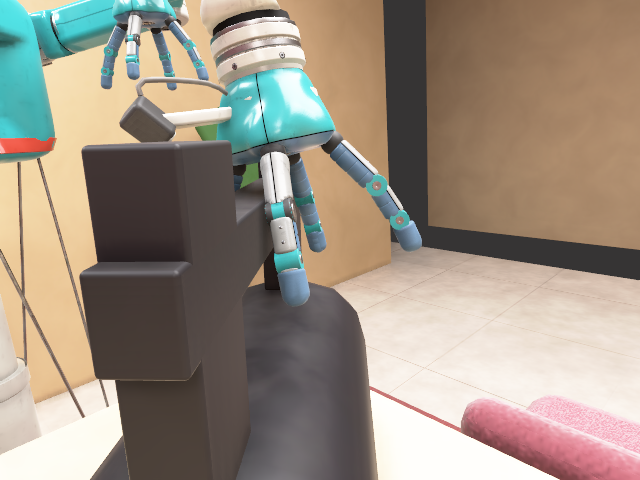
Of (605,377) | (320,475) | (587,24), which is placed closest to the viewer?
(320,475)

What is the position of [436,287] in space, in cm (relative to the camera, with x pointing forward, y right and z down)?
(316.2, 83.9, 34.2)

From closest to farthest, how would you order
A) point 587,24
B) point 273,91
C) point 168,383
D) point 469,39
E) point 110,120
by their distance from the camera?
point 168,383 → point 273,91 → point 110,120 → point 587,24 → point 469,39

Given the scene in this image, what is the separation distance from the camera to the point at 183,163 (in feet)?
0.42

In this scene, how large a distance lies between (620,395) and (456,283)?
4.808ft

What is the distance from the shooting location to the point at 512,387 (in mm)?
1909

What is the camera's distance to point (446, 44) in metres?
4.55

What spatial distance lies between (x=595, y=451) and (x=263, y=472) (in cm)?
60.2

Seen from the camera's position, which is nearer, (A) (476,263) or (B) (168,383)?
(B) (168,383)

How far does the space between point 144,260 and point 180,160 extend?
3.3 centimetres

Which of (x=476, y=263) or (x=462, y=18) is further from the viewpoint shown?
(x=462, y=18)

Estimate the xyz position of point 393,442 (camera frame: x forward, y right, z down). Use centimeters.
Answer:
(45.2, 7.6, 20.8)

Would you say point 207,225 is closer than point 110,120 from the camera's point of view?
Yes

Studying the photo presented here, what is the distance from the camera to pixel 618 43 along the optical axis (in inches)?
138.25

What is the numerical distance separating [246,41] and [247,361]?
200 mm

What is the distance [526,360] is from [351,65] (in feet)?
7.45

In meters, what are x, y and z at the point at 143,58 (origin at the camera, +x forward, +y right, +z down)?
(2.183, -0.878, -0.903)

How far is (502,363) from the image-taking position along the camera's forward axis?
2.10 meters

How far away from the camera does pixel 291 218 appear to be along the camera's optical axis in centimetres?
24.6

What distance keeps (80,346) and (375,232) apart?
227.0 centimetres

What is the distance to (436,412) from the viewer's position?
1777 mm

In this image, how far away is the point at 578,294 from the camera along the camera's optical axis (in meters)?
2.86

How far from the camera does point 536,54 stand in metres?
3.96
